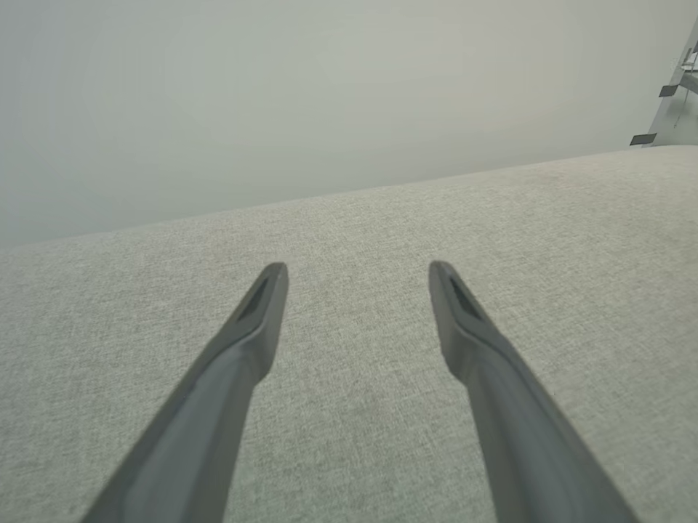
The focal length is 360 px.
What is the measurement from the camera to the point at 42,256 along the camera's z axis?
25.0cm

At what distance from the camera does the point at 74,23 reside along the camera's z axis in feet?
1.198

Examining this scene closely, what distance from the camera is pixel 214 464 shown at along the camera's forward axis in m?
0.062

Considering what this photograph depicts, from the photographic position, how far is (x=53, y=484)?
12.3 cm

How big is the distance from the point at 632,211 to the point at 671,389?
0.619 ft

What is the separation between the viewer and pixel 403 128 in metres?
0.534

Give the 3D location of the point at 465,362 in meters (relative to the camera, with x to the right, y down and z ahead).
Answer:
(0.027, 0.023, 0.081)

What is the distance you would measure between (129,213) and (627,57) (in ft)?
2.752

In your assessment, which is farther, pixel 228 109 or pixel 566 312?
pixel 228 109

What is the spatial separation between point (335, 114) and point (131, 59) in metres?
0.259

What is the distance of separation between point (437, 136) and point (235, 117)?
12.10 inches

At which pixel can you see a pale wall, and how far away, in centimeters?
[243, 109], 46.2 centimeters

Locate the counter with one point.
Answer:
(558, 290)

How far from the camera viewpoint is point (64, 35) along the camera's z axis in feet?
1.210

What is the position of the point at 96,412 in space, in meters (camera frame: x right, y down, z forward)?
(-0.105, 0.063, 0.145)

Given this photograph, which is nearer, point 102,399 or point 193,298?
point 102,399

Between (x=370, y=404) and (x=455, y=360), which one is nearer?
(x=455, y=360)

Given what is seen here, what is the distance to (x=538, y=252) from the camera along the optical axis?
0.770ft

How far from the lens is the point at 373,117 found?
0.513 metres
